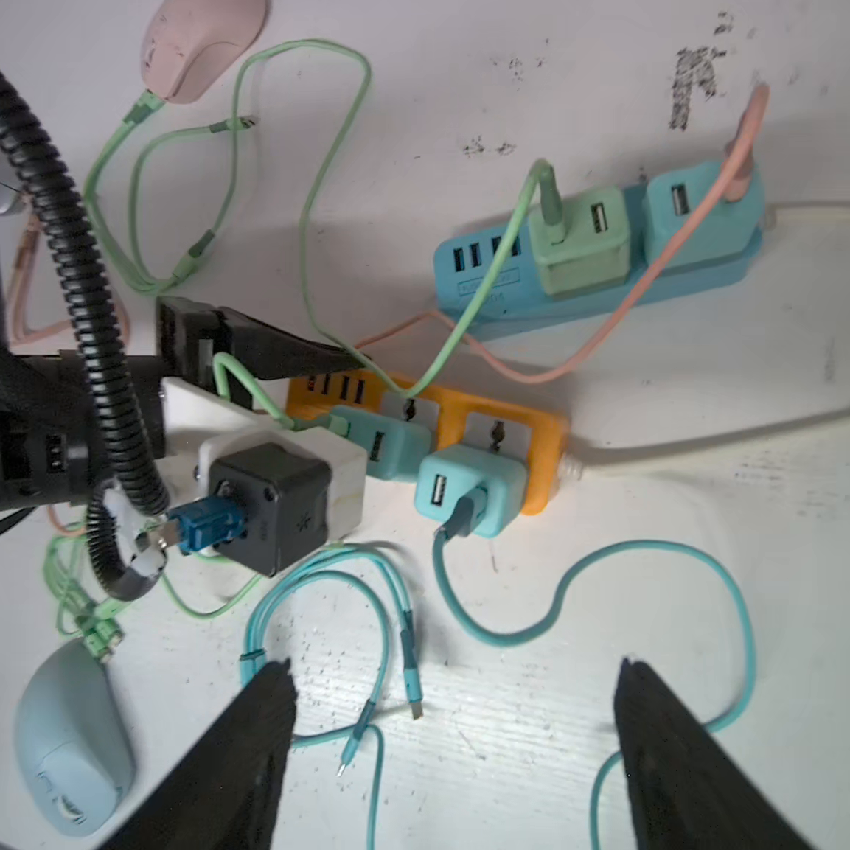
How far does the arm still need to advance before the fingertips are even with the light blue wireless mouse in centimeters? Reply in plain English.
Roughly 12.5 cm.
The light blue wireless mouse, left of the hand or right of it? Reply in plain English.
For the light blue wireless mouse, it's left.
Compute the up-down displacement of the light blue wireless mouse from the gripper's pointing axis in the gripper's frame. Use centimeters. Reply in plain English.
Go 22.9 cm down.
